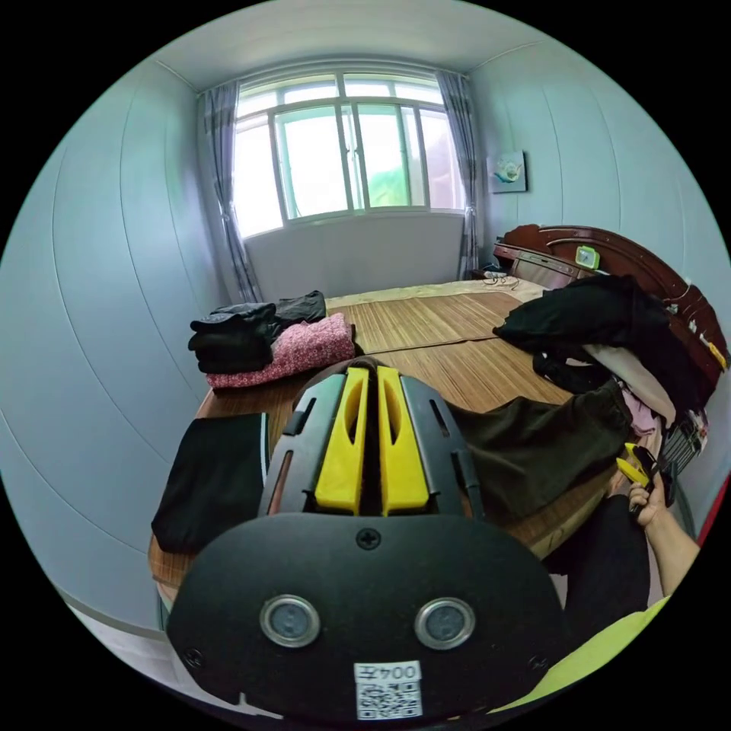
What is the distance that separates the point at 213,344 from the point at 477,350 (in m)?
1.080

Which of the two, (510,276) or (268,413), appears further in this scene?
(510,276)

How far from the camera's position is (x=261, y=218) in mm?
1872

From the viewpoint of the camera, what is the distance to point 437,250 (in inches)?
92.93

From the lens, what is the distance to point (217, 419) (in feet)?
1.882

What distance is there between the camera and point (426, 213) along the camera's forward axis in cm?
210.8

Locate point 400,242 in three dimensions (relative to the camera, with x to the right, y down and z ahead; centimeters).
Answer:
(39.4, -151.4, 224.6)

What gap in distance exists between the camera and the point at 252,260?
204.9cm

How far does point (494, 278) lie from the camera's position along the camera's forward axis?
1.872 metres

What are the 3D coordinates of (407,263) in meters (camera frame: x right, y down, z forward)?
(0.498, -1.309, 2.381)

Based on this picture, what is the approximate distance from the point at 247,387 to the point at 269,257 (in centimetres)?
193.8

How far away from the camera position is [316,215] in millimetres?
1966

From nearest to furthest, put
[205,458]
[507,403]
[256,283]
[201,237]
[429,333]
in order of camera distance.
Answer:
[205,458] → [507,403] → [429,333] → [201,237] → [256,283]

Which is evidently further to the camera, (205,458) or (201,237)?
(201,237)

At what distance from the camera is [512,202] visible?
1658mm

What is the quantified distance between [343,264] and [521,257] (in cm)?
196.0

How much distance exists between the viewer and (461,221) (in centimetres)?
220.2

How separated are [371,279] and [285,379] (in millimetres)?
1954

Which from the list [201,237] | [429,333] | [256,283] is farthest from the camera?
[256,283]

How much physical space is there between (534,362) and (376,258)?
2069 mm

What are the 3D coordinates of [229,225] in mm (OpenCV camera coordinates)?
(-1494, -1594, 1723)

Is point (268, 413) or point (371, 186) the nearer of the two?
point (268, 413)

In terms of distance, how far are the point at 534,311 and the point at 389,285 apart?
6.039 ft
